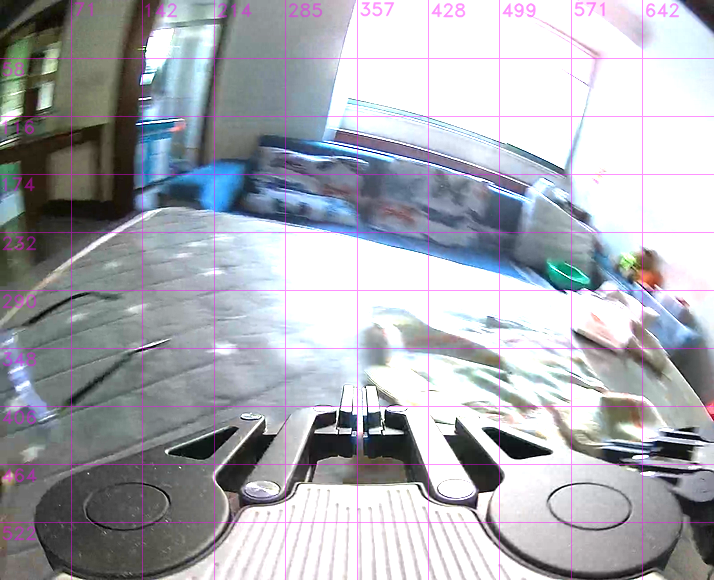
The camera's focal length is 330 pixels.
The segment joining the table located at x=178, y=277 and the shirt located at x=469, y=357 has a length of 14.9 in.
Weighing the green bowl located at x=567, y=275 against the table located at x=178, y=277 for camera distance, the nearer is the table.
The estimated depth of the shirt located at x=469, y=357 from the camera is 14.9 in.
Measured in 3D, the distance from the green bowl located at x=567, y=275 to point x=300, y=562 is 82.6 in.
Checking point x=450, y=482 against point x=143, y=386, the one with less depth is point x=450, y=482.
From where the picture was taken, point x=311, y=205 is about 62.9 in away.
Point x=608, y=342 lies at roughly 18.8 in from the camera.
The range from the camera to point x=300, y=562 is 1.6 in.
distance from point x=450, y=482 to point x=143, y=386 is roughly 10.7 in
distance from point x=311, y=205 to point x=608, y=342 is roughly 56.9 in
